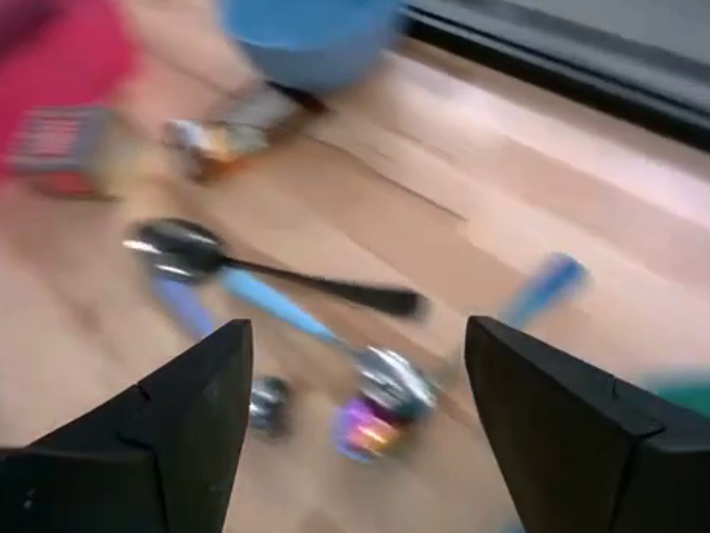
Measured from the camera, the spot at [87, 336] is 13.1 inches away.
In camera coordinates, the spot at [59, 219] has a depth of 15.4 inches.
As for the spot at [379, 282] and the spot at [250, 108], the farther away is the spot at [250, 108].
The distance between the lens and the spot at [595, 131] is 14.0 inches.
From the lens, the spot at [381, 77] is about 16.3 inches away.
